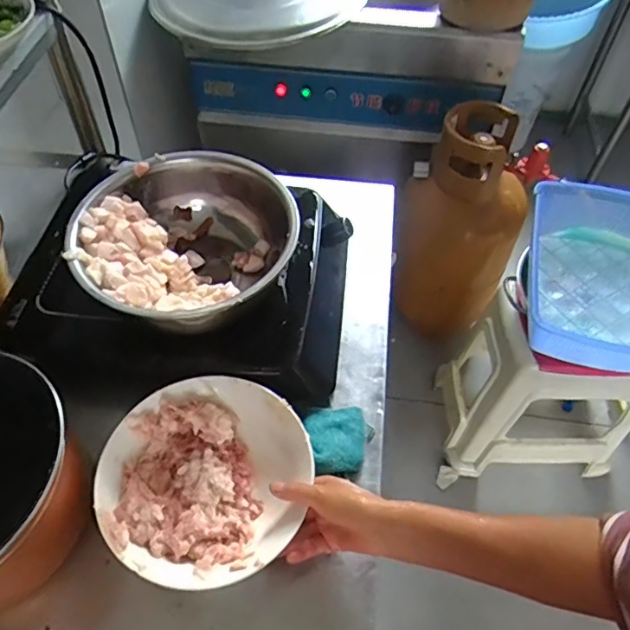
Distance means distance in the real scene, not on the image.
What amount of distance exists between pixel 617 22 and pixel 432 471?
3.658 feet

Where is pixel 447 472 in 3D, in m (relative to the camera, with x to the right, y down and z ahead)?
(0.347, 0.412, 1.409)

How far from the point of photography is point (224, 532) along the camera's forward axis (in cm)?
54.5

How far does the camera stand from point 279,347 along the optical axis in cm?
67.7

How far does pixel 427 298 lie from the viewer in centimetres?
159.2

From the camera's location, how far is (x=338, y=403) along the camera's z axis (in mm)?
670

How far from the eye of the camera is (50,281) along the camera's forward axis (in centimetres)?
64.2

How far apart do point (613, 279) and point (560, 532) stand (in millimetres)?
795

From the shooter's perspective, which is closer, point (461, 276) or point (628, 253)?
point (628, 253)

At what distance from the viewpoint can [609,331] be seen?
100.9 centimetres

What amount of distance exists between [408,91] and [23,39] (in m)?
0.926

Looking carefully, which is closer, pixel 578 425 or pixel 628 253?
pixel 628 253

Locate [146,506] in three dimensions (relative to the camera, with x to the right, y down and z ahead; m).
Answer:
(-0.167, 0.191, 0.537)

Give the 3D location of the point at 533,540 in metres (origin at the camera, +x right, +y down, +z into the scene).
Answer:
(0.180, 0.186, 0.445)

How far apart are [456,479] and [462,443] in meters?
0.107

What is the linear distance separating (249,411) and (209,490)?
3.88 inches

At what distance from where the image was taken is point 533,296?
1047 mm

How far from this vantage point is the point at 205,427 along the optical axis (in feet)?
1.941

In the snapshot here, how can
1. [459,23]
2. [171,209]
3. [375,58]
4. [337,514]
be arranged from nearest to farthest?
[337,514] → [171,209] → [459,23] → [375,58]

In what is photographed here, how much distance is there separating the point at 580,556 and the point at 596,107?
168.2 cm

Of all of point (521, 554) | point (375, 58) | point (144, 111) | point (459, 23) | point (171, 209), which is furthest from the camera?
point (144, 111)

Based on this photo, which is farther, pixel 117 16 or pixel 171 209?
pixel 117 16

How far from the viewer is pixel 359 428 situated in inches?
25.34
